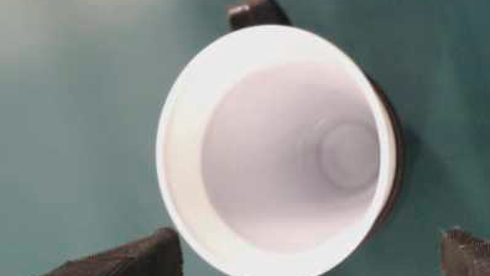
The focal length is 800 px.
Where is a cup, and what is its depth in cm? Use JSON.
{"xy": [279, 145], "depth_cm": 30.6}
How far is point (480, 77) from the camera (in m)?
0.327
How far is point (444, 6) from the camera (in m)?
0.328
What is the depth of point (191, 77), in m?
0.259
